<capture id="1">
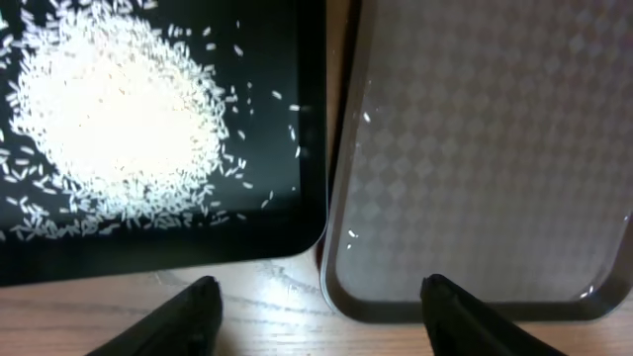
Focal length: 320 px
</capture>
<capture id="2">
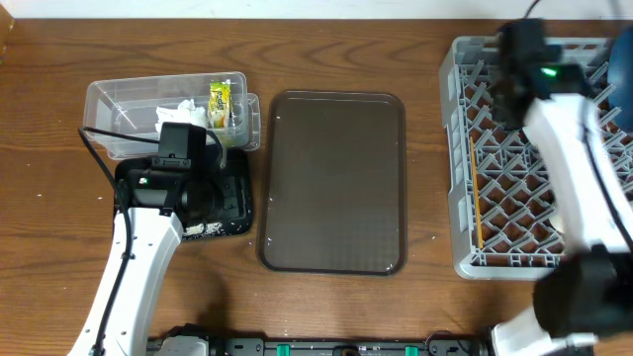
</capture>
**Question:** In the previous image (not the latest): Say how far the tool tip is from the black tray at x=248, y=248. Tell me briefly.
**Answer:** Roughly 4.4 inches.

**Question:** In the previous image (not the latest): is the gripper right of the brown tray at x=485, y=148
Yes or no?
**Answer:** No.

